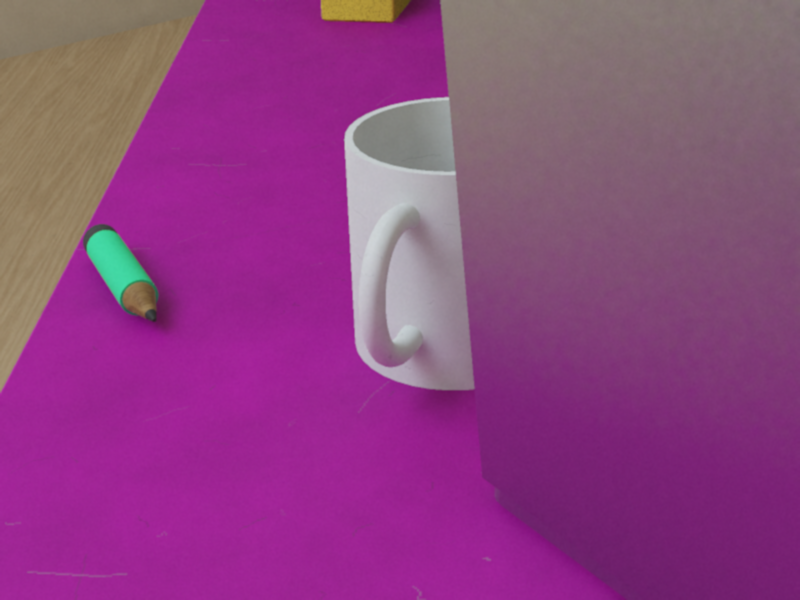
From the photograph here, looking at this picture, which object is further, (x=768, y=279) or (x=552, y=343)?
(x=552, y=343)

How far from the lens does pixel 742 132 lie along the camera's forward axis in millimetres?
288

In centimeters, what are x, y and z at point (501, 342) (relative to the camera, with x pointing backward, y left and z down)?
(-40.6, -3.2, 1.3)

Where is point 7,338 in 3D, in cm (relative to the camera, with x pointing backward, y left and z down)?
(-235.2, 71.3, 7.0)

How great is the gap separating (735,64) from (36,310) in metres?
2.294

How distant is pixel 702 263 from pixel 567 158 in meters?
0.050

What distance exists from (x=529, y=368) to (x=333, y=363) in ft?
0.514

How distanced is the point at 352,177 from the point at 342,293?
0.101 m

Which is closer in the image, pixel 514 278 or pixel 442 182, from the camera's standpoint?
pixel 514 278

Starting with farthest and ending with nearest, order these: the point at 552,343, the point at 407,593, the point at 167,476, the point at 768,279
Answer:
the point at 167,476 → the point at 407,593 → the point at 552,343 → the point at 768,279

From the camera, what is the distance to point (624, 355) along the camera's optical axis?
13.98 inches

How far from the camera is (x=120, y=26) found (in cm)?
408.8

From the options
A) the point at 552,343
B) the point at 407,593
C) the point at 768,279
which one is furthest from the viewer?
the point at 407,593

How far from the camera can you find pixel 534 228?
36.7 centimetres

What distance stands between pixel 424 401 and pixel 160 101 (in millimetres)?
406

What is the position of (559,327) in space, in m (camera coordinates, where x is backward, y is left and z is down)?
(-0.376, -0.046, 0.008)

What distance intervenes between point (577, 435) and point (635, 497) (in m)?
0.026

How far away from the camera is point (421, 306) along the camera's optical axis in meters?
0.503

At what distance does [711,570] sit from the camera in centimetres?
36.0

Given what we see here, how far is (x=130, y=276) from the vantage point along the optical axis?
57.7cm

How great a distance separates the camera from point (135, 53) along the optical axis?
3886mm

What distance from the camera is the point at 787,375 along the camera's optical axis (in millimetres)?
305

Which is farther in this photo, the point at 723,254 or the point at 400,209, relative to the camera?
the point at 400,209
